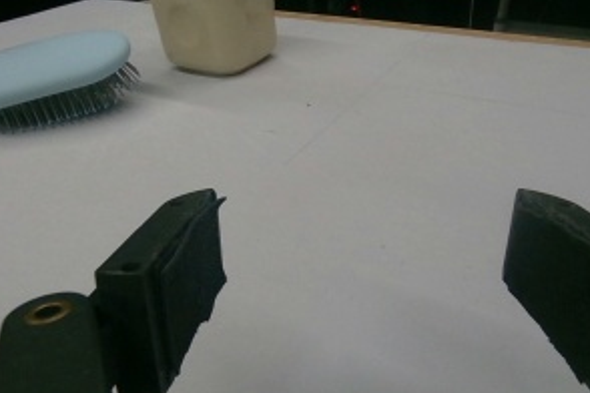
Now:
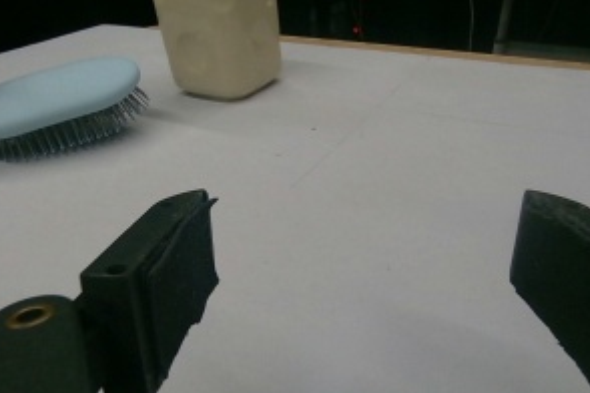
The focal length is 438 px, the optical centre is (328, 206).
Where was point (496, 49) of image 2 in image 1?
[497, 27]
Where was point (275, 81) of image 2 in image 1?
[270, 56]
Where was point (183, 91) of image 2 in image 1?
[175, 66]
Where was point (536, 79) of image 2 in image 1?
[537, 57]
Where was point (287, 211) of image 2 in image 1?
[281, 189]
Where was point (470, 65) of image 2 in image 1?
[469, 42]
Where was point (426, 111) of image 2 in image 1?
[424, 88]
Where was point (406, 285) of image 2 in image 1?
[400, 264]
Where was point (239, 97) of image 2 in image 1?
[233, 72]
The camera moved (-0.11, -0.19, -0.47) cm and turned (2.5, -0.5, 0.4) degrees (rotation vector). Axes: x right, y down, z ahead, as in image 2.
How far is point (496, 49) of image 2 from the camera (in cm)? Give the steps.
Same point in image 1: (497, 27)
Lens distortion: small
With the camera's turn undone = (497, 27) rotated by (-2.5, 0.5, -0.4) degrees = (497, 47)
Parallax in y = 47 − 49 = -2 px, too small to triangulate
Depth ≈ 157.0 cm
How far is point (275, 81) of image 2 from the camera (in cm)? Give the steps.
Same point in image 1: (270, 56)
Lens distortion: small
With the camera's turn undone = (270, 56) rotated by (-2.5, 0.5, -0.4) degrees = (274, 78)
Parallax in y = 78 − 81 = -3 px, too small to triangulate
Depth ≈ 41.0 cm
